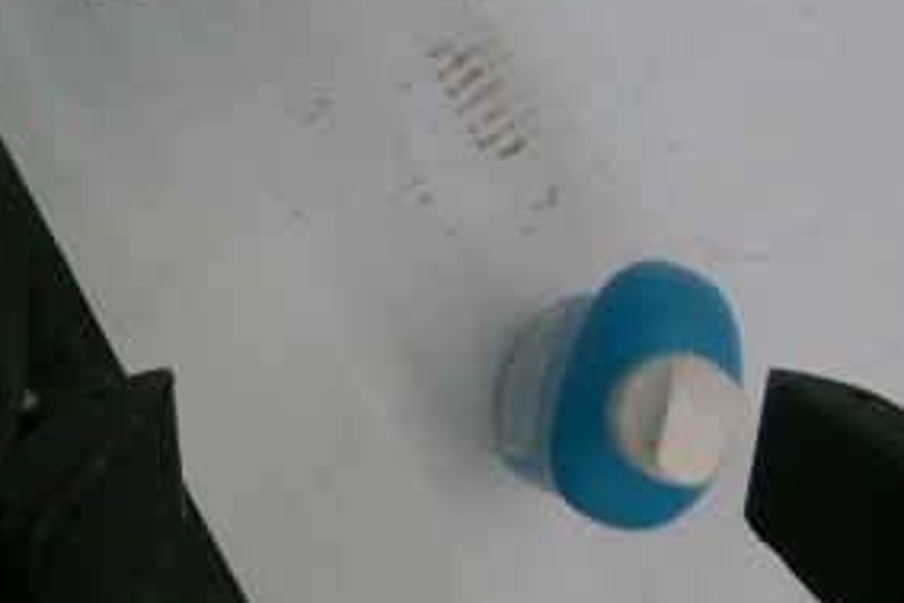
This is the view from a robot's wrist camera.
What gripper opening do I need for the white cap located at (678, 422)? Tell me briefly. Around 3 cm, I'd say.
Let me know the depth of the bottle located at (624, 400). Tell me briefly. It's about 18 cm away.
